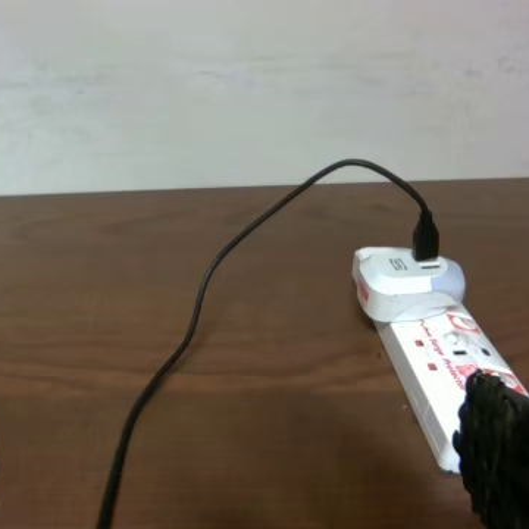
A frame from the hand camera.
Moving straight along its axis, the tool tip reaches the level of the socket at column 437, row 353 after 18.1 cm.
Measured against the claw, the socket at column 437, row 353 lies right.
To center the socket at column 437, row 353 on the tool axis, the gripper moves 14.3 cm right and 10.7 cm down.
